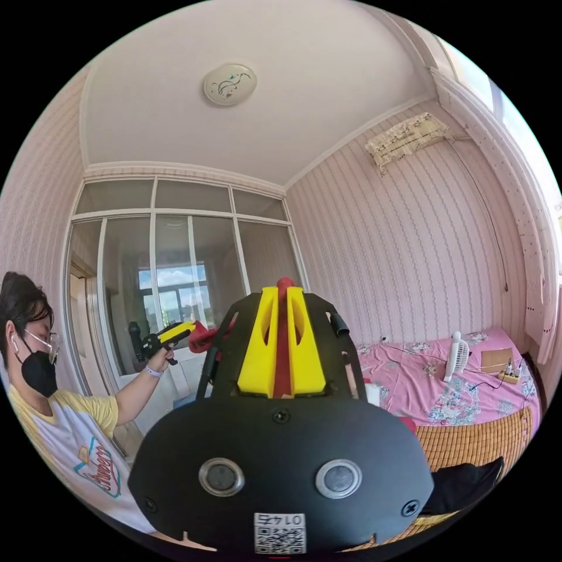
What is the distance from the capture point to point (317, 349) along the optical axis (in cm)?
7.1

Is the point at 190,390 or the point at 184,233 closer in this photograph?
the point at 190,390

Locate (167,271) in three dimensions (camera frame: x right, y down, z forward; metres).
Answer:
(-1.083, -0.150, 1.333)

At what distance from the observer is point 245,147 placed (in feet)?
4.729

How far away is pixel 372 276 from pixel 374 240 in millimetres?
406

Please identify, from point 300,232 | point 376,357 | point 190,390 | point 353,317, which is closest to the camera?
point 190,390

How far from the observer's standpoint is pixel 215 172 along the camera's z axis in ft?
5.564

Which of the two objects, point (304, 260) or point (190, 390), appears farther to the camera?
point (304, 260)

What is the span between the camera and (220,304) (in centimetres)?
161.6

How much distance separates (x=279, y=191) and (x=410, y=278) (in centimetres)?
220.2

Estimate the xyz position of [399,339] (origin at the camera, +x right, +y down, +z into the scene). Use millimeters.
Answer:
(1312, 587, 1502)

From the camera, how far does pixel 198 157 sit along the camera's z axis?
4.569 ft

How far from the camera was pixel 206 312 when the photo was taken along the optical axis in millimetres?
1509

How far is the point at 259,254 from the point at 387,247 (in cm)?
152.9

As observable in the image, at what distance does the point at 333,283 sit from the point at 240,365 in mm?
2131

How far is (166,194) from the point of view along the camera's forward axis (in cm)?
138.7

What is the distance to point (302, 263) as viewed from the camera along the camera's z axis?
7.840 ft

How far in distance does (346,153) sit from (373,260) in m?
1.416

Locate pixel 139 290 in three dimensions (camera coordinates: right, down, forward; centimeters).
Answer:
(-128.6, 2.6, 114.5)

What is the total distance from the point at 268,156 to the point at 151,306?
2119 millimetres

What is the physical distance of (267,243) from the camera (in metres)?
2.181

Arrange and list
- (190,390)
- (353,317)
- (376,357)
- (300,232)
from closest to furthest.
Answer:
(190,390), (376,357), (353,317), (300,232)

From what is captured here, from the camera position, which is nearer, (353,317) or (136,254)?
(136,254)
